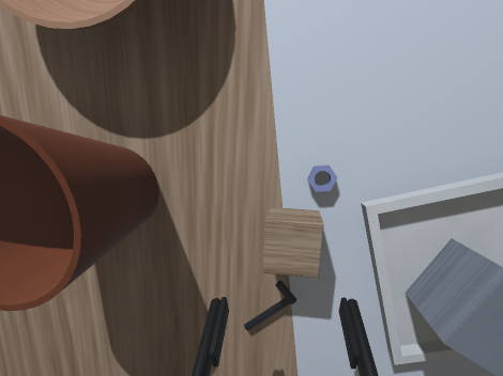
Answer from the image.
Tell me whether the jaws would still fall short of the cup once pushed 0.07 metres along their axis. no
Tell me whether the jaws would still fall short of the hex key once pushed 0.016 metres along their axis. yes
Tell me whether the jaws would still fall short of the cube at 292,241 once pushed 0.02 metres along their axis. yes
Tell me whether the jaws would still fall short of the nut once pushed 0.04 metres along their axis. yes
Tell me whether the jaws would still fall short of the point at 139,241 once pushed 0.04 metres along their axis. yes
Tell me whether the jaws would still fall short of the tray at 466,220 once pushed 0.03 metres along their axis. yes
